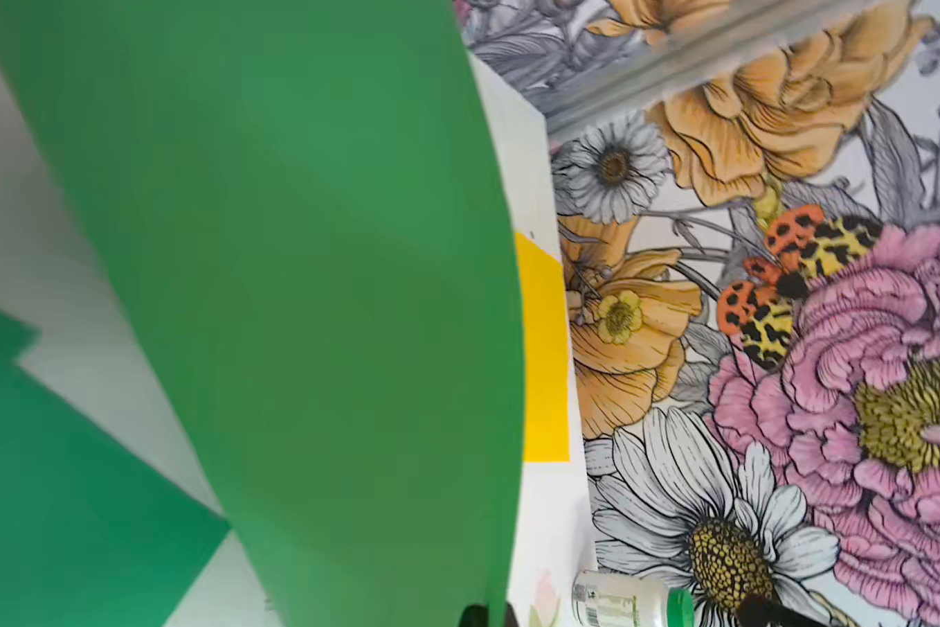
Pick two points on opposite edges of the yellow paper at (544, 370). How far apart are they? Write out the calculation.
Real size ≈ 20.7 cm
Opposite edges: (540, 248), (548, 461)
Size in the image = √((548 - 540)² + (461 - 248)²) = 213 px
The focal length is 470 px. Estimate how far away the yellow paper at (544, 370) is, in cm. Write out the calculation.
Depth = focal length · real size / size in the image = 470 · 20.7 / 213 = 45.7 cm
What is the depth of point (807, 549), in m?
0.474
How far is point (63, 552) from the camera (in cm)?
16.7
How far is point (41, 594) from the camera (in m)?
0.160
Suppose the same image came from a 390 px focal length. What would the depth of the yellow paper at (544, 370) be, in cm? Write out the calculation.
Depth = focal length · real size / size in the image = 390 · 20.7 / 213 = 37.9 cm
